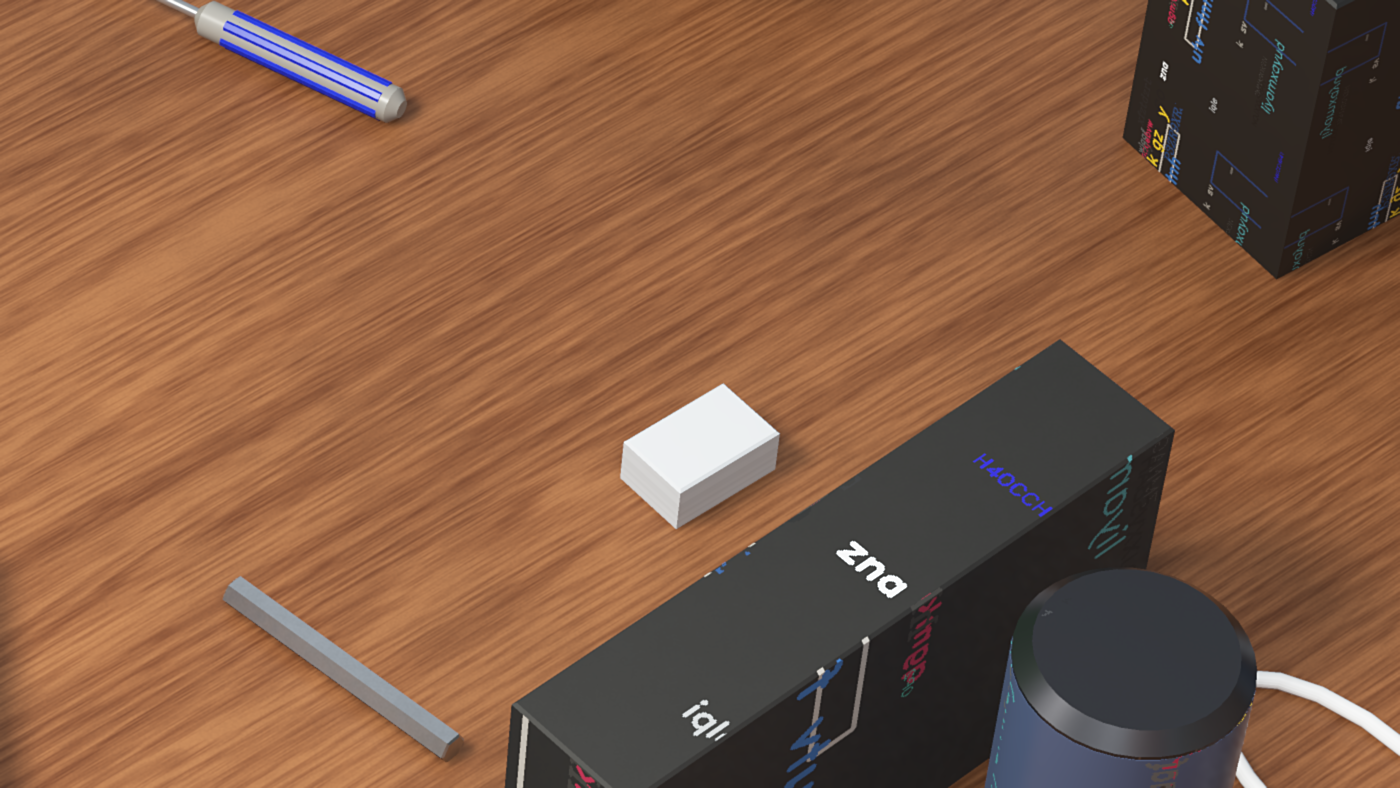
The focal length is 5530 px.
<question>What is the distance between the surface at [284, 59] and the surface at [792, 739], measured point to point? Measure in feet. No need to be exact. Spell it out.</question>
<answer>One foot.</answer>
<question>depth from camera for the screwdriver near [296, 60]
Measure in feet. No need to be exact. Spell it out.</question>
<answer>Five feet.</answer>
<question>Which is the more distant of the surface at [853, 220] and the surface at [627, 653]?</question>
<answer>The surface at [853, 220].</answer>
<question>Does the gap between the lens and the block near [699, 456] exceed 2.6 feet?</question>
<answer>Yep.</answer>
<question>Where along the depth axis is the surface at [1216, 618], counting from the camera? Measure in feet. No need to be exact. Spell it out.</question>
<answer>Four feet.</answer>
<question>Can you tell if the surface at [936, 463] is more than 2 feet away from the camera?</question>
<answer>Yep.</answer>
